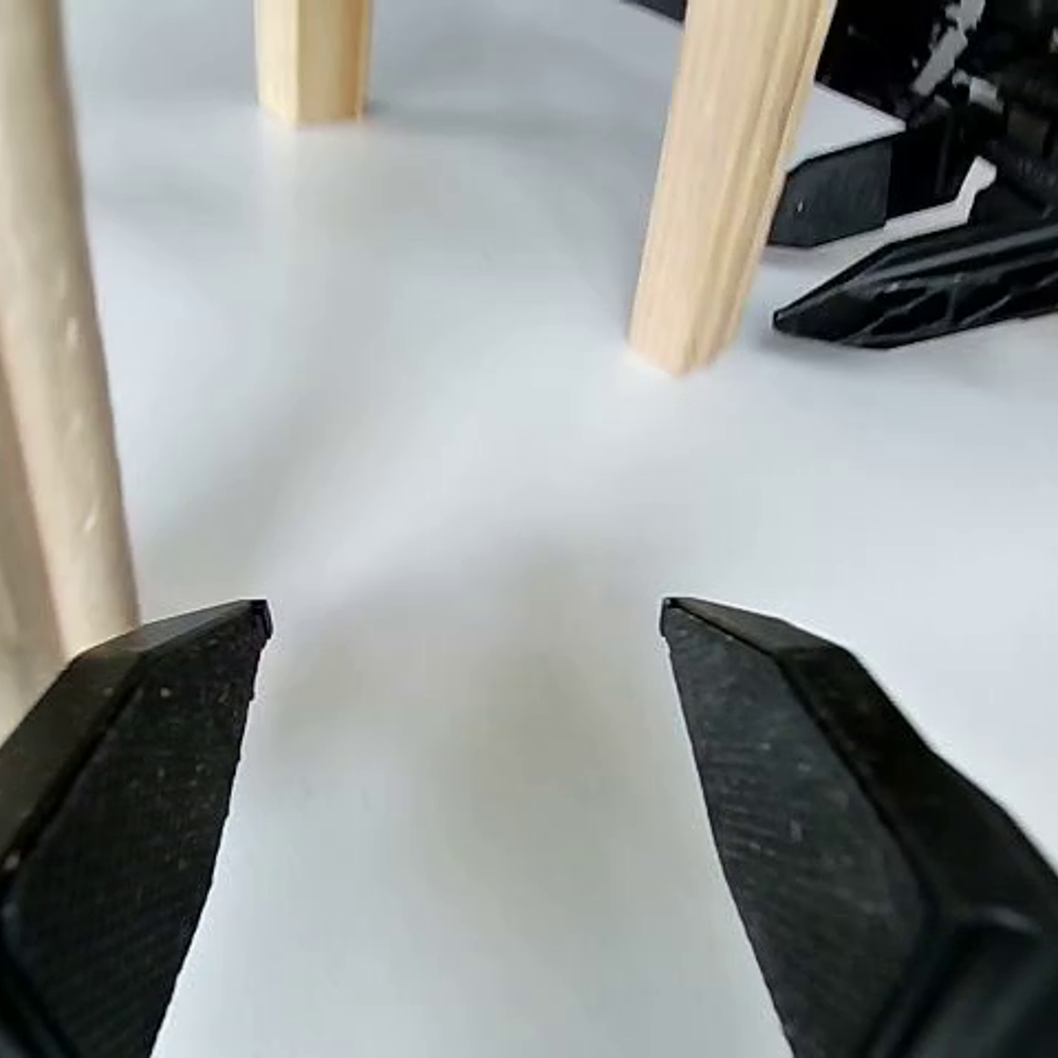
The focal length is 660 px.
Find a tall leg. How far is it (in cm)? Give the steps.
Location: (750, 54)
Edge pixels: (662, 160), (776, 193)
Apparent span = √((776 - 662)² + (193 - 160)²) = 119 px
True span ≈ 3.4 cm
Distance from the camera = focal length × true span / apparent span = 660 × 3.4 / 119 = 18.9 cm
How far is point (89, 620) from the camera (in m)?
0.09
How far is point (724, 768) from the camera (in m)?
0.08
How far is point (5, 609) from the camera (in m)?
0.08
